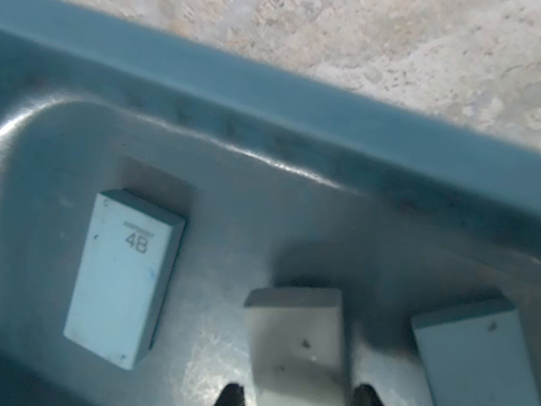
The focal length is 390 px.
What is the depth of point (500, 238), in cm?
9.6
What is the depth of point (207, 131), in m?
0.108
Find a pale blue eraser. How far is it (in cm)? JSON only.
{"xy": [122, 279], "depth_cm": 11.0}
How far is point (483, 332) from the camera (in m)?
0.093
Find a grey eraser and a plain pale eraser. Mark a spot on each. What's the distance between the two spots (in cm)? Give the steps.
Grey eraser: pixel (296, 348), depth: about 10.3 cm
Plain pale eraser: pixel (487, 401), depth: about 9.4 cm
Gap across the image: about 4.7 cm
Depth gap = 10.3 - 9.4 = 0.9 cm
Total distance = sqrt(gap across the image^2 + depth gap^2) = sqrt(4.7^2 + 0.9^2) = 4.8 cm
